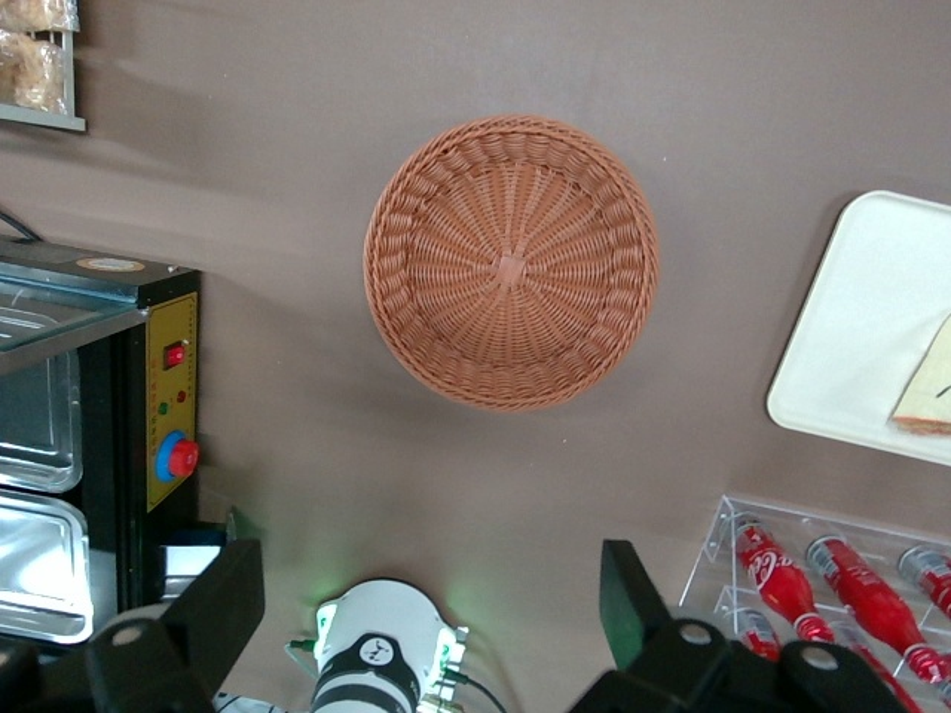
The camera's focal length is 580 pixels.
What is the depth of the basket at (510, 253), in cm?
57.4
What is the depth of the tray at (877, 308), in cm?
62.4
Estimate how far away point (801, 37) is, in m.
0.55
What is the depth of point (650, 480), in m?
0.69
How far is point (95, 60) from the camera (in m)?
0.59
